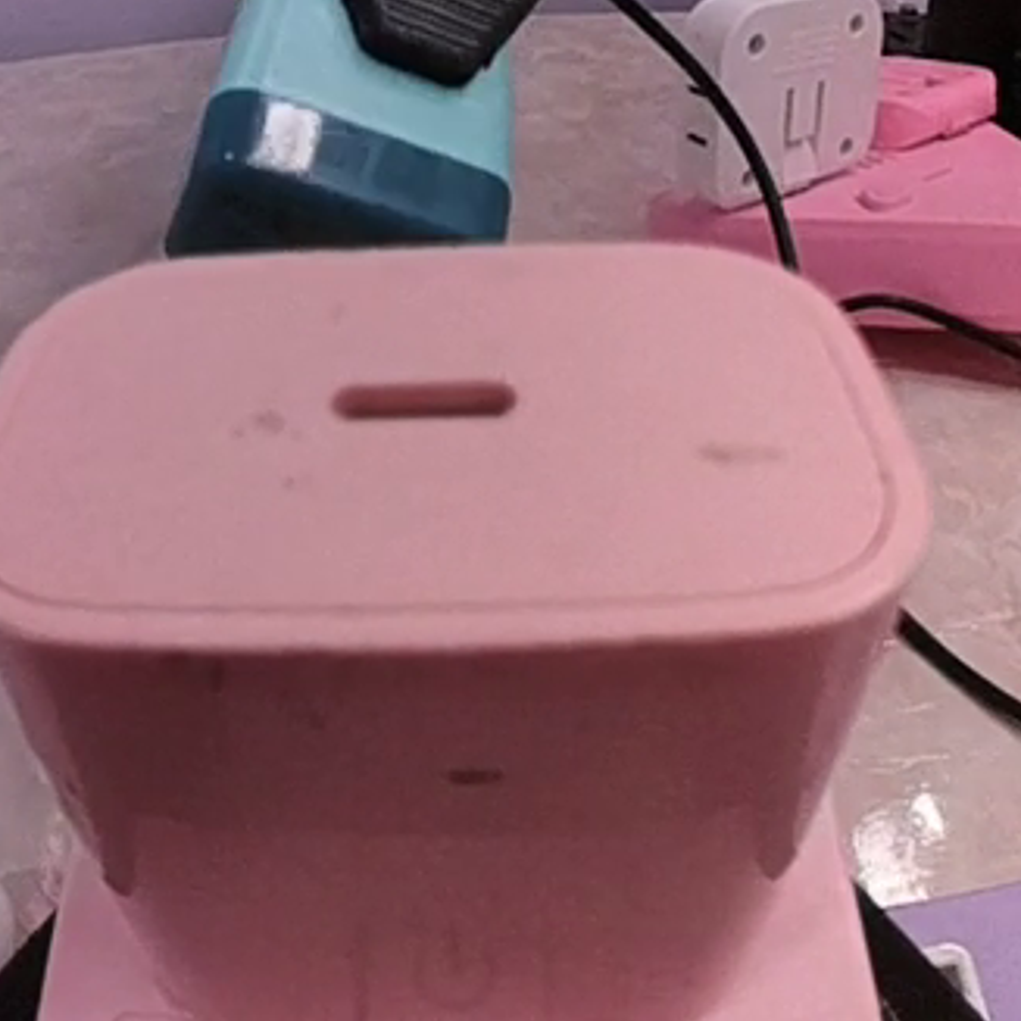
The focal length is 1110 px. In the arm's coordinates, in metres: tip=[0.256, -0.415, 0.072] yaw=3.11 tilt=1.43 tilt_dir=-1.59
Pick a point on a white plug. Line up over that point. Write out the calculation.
White plug: at (791, 48)
Going straight down, the gripper lands at: (450, 932)
Offset right in the image ≈ 0.091 m
Offset up in the image ≈ 0.214 m
Image right, in the arm's axes = (cos(yaw), sin(yaw)) = (cos(3.11), sin(3.11)) = (-1.000, 0.032)
Image up, in the arm's axes = (-sin(yaw), cos(yaw)) = (-0.032, -1.000)
Move = offset right · image right + offset up · image up = 0.091 · (-1.000, 0.032) + 0.214 · (-0.032, -1.000) = (-0.098, -0.211) m
Target = tip + move = (0.256, -0.415) + (-0.098, -0.211) = (0.158, -0.626) m
Length of the move = √((-0.098)² + (-0.211)²) = 0.233 m
Lined up before the move (within 0.02 m)? 0.233 ≥ 0.02, so no
